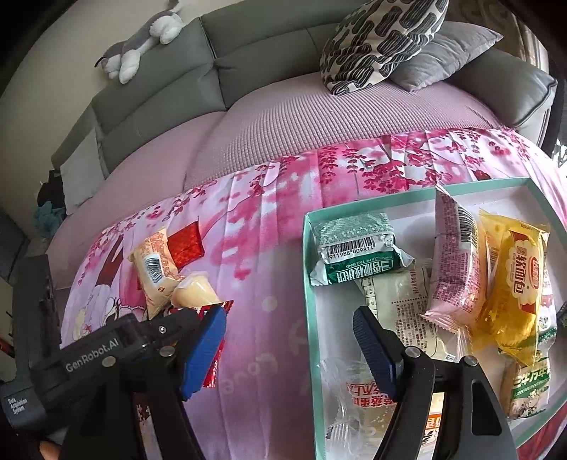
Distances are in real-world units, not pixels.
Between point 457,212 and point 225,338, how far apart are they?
21.4 cm

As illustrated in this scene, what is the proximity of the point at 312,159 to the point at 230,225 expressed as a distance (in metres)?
0.141

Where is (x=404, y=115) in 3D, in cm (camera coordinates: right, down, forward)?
(20.1, -23.2, 28.3)

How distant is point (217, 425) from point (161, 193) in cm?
47.2

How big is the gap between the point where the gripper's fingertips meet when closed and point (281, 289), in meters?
0.059

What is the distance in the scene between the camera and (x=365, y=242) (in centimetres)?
14.2

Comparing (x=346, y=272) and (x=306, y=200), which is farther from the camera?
(x=306, y=200)

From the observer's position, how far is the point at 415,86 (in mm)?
297

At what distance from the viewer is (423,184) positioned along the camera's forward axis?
20.0 cm

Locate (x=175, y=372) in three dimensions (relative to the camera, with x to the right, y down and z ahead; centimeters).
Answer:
(-4.1, 4.5, 6.3)

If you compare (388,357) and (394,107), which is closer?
(388,357)

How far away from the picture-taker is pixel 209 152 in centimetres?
41.4

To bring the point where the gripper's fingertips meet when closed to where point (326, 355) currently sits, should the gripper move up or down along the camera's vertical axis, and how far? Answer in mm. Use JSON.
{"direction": "down", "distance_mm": 39}

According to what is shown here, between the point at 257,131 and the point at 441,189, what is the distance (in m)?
0.345

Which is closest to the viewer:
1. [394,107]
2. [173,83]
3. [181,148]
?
[394,107]

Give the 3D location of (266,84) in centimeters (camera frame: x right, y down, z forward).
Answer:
(-7.8, -62.3, 64.5)

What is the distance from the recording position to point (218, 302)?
7.59 inches

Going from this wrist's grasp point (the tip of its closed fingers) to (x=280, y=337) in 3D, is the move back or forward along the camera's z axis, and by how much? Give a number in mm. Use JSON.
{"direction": "forward", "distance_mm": 35}

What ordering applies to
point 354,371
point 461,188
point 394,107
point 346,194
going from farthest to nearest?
point 394,107 → point 346,194 → point 461,188 → point 354,371

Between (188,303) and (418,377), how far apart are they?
0.174 meters

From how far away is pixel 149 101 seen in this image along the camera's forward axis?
26.71 inches

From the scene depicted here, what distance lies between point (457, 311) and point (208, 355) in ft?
0.441

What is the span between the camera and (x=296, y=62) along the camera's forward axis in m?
0.577

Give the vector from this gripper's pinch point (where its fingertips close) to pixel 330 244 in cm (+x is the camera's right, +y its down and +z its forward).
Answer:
(3.0, -4.0, 2.5)

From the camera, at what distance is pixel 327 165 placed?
0.851ft

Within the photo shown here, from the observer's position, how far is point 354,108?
0.323 metres

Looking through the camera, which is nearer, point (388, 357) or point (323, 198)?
point (388, 357)
